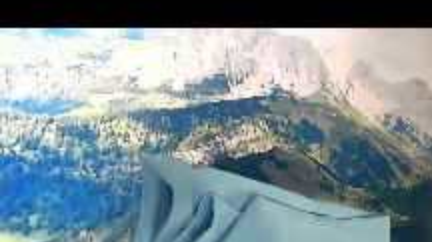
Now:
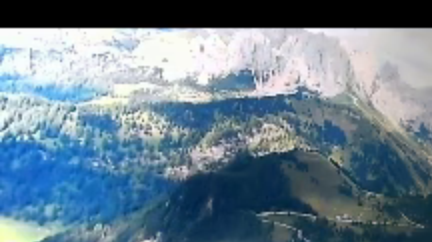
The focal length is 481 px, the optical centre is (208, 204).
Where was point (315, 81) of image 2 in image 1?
[289, 81]
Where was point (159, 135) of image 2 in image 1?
[137, 141]
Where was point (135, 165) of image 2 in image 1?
[115, 172]
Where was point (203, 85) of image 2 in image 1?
[178, 91]
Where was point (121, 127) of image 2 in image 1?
[99, 135]
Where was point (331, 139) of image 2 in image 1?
[308, 137]
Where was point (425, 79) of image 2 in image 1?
[398, 73]
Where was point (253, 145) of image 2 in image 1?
[231, 146]
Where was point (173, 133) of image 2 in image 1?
[151, 139]
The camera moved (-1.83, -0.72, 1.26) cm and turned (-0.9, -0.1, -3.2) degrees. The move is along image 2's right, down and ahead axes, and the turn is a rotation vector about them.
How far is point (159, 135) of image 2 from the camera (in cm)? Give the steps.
Match in image 1: (137, 141)
Lens distortion: small
Corrected for the turn = (137, 141) rotated by (0.9, 0.1, 3.2) degrees = (142, 129)
Parallax in x = 142 - 159 = -17 px
Pixels from centre = 142 - 208 = -66 px
Depth = (focal length * move right - pixels from centre * move ahead) / parallax = (481 * (-1.83) - (-66) * 1.26) / (-17) = (-880.23 - (-83.16)) / (-17) = -797.07 / (-17) = 46.9 cm
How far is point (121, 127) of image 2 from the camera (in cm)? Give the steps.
Match in image 1: (99, 135)
Lens distortion: small
Corrected for the turn = (99, 135) rotated by (0.9, 0.1, 3.2) degrees = (104, 121)
Parallax in x = 104 - 121 = -17 px
Pixels from centre = 104 - 208 = -104 px
Depth = (focal length * move right - pixels from centre * move ahead) / parallax = (481 * (-1.83) - (-104) * 1.26) / (-17) = (-880.23 - (-131.04)) / (-17) = -749.19 / (-17) = 44.1 cm
